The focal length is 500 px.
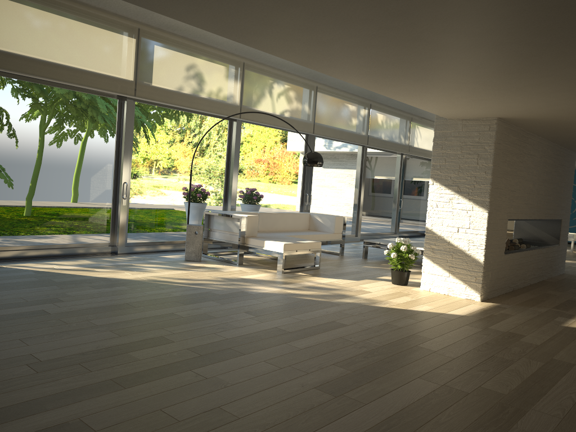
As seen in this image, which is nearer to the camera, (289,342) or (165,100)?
(289,342)

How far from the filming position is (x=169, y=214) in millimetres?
7247

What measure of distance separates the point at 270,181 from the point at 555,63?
233 inches

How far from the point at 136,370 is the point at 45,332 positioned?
36.3 inches

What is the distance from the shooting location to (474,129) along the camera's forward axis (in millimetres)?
5369

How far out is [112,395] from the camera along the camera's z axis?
2414 millimetres

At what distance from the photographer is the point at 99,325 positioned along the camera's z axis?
3.49 metres

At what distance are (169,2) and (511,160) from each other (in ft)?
14.6

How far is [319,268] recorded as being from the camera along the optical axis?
22.0 ft

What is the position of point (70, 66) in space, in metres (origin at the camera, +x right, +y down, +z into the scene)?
(-2.55, -1.67, 5.84)

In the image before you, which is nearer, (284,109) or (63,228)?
(63,228)

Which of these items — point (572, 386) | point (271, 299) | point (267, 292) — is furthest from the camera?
point (267, 292)

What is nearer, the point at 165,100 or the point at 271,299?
the point at 271,299

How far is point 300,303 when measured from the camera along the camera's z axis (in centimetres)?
462

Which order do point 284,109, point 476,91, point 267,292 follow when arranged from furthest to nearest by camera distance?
point 284,109, point 267,292, point 476,91

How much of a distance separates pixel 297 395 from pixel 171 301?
6.78ft

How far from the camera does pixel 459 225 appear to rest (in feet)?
17.9

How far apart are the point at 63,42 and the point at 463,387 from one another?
5.48m

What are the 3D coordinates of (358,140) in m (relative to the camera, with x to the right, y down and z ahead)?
(1.48, -1.45, 10.47)

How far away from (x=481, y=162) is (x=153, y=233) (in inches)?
174

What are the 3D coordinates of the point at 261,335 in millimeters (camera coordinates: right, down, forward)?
(-186, 896, 3548)

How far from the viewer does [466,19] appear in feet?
8.09

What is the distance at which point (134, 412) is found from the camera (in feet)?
7.41
